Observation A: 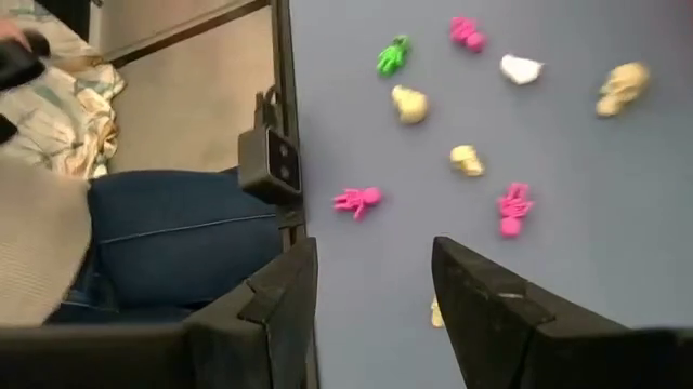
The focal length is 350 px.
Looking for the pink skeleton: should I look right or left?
right
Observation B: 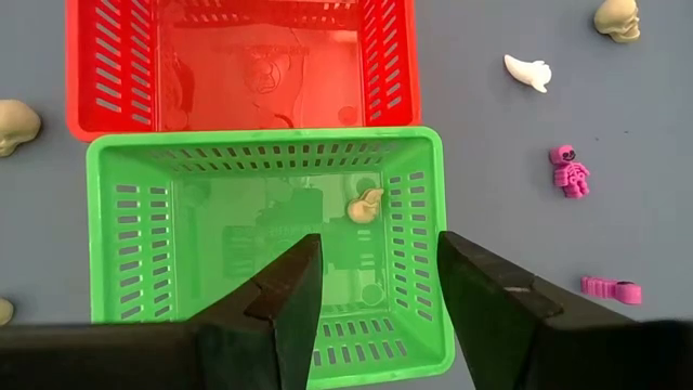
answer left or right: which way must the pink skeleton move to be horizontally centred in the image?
left
